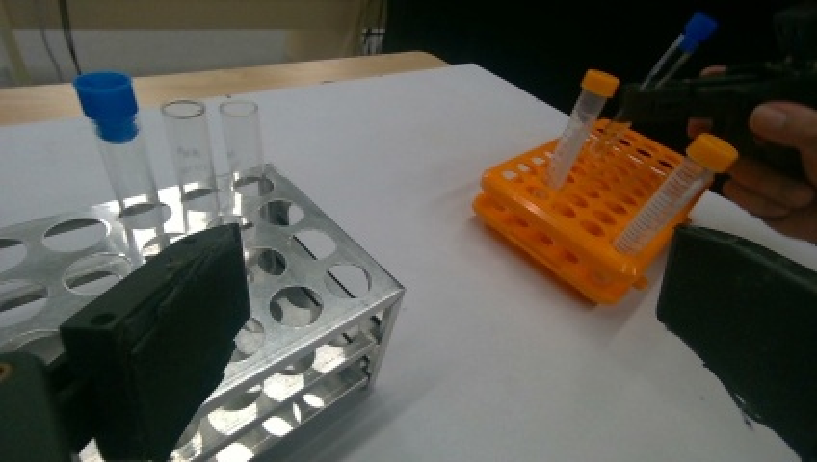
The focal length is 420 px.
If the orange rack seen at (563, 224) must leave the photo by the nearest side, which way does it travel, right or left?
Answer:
right
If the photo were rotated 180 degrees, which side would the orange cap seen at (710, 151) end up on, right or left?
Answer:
left
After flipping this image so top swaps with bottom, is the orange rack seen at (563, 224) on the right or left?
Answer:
right
